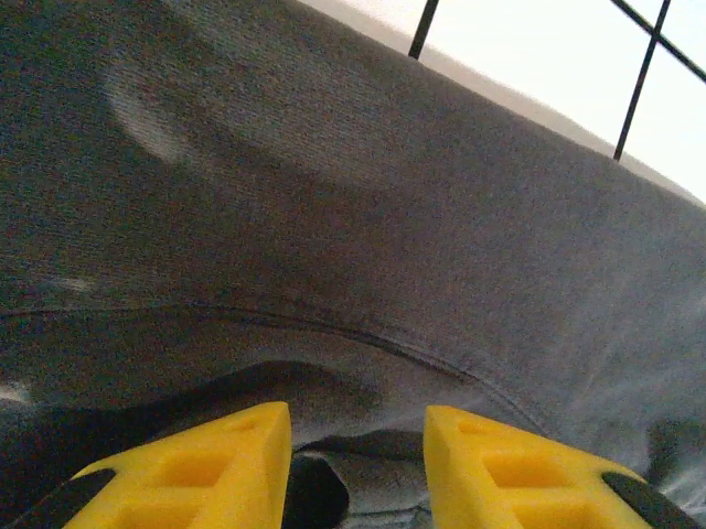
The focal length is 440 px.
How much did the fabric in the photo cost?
The photo can't tell us what the fabric cost.
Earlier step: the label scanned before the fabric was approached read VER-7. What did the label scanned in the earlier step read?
The label scanned earlier read VER-7.
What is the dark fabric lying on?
The dark fabric is lying on a white surface marked with black lines.
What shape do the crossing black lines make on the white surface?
A grid of four-sided cells
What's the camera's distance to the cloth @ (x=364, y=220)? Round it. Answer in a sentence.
Seen from the camera, the cloth @ (x=364, y=220) lies at a depth of 11 cm.
